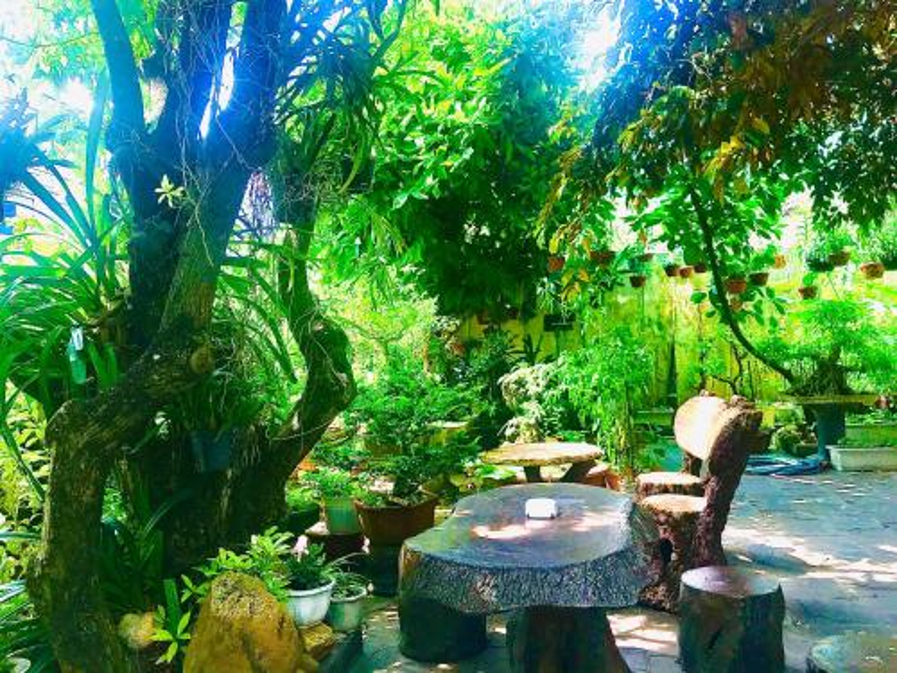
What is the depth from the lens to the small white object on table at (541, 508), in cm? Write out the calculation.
Edge pixels: (524, 508), (558, 508)
Actual size across the view ≈ 12.8 cm
Size in the image = 558 - 524 = 34 px
Focal length ≈ 770 px
Distance = focal length · actual size / size in the image = 770 · 12.8 / 34 = 289.9 cm
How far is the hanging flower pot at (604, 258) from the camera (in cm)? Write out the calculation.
Edge pixels: (589, 256), (615, 256)
Actual size across the view ≈ 18.9 cm
Size in the image = 615 - 589 = 26 px
Distance = focal length · actual size / size in the image = 770 · 18.9 / 26 = 559.7 cm
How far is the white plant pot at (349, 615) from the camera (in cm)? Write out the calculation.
Edge pixels: (327, 613), (364, 613)
Actual size across the view ≈ 16.7 cm
Size in the image = 364 - 327 = 37 px
Distance = focal length · actual size / size in the image = 770 · 16.7 / 37 = 347.5 cm
